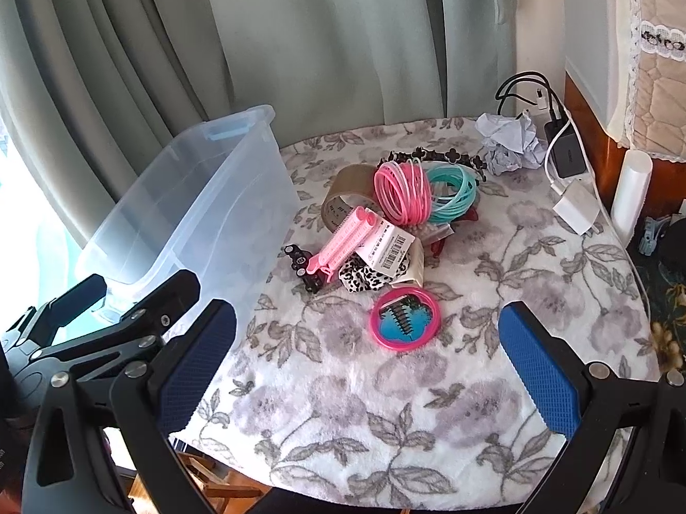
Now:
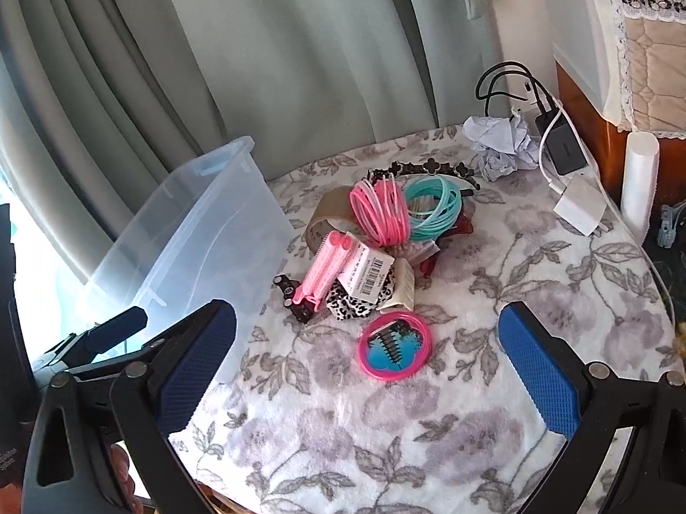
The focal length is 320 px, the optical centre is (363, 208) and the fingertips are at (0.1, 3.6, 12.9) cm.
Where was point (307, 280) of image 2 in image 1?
[325, 252]
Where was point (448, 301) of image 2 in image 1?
[455, 280]
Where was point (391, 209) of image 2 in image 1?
[416, 191]
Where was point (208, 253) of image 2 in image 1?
[225, 221]
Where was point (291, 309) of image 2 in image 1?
[303, 278]
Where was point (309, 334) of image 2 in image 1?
[320, 304]
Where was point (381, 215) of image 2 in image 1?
[407, 196]
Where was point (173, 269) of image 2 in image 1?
[194, 235]
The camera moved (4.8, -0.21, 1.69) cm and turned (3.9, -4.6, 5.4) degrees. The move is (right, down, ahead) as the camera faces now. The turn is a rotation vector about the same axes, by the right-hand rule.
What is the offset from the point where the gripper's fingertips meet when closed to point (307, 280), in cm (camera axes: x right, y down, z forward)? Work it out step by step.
Match in image 1: (325, 252)
Lens distortion: small
With the camera's turn undone = (325, 252) rotated by (-3.9, 4.6, -5.4) degrees = (356, 276)
Disparity in x = 356 - 307 = 49 px
Pixels from centre = 356 - 363 = -7 px
Depth = (focal length · move right - pixels from centre · move ahead) / disparity = (320 · 4.8 - (-7) · 1.69) / 49 = (1536 - (-11.83)) / 49 = 1547.83 / 49 = 31.6 cm
Right of the camera ≈ -5.8 cm
Down from the camera ≈ 7.3 cm
From the fingertips = (right, down, depth) - fingertips = (-5.8, 7.3, 31.6) - (0.1, 3.6, 12.9) = (-5.9, 3.7, 18.7) cm
Is that point where the fingertips would close? no
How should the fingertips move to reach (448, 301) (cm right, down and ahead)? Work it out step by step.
Match in image 1: (455, 280)
Lens distortion: small
With the camera's turn undone = (455, 280) rotated by (-3.9, 4.6, -5.4) degrees = (493, 295)
Disparity in x = 493 - 448 = 45 px
Pixels from centre = 493 - 363 = 130 px
Depth = (focal length · move right - pixels from centre · move ahead) / disparity = (320 · 4.8 - 130 · 1.69) / 45 = (1536 - 219.7) / 45 = 1316.3 / 45 = 29.3 cm
Right of the camera ≈ 8.2 cm
Down from the camera ≈ 8.9 cm
From the fingertips = (right, down, depth) - fingertips = (8.2, 8.9, 29.3) - (0.1, 3.6, 12.9) = (8.1, 5.3, 16.4) cm
Is that point where the fingertips would close? no
